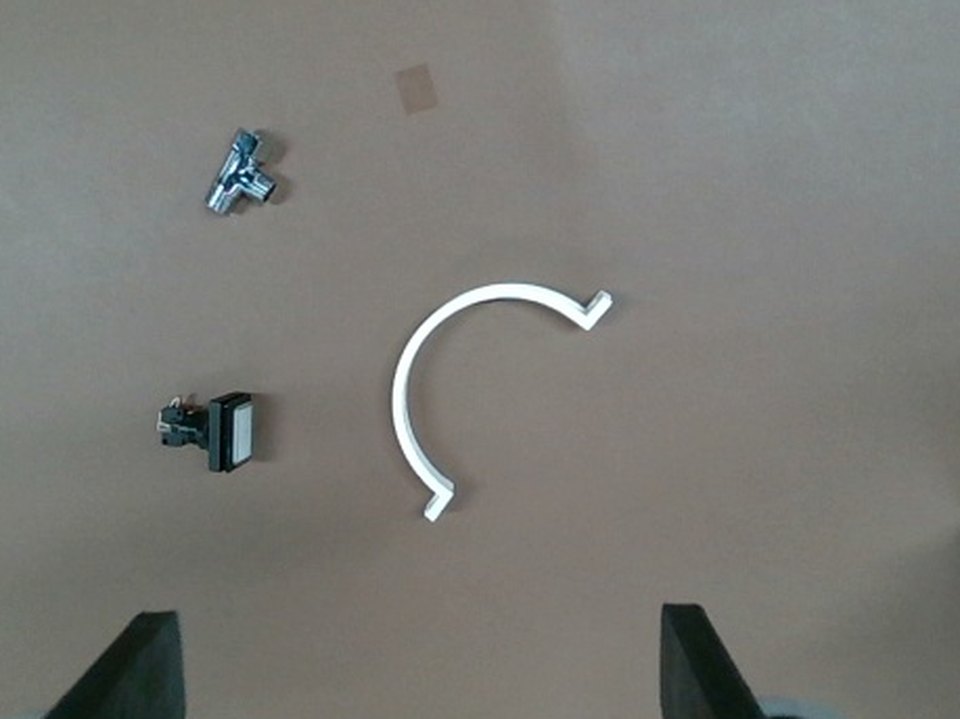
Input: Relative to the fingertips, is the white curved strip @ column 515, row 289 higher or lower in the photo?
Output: higher
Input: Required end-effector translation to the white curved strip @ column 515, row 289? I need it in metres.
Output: right: 0.036, up: 0.047, forward: 0.397
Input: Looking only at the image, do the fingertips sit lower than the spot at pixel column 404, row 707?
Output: no
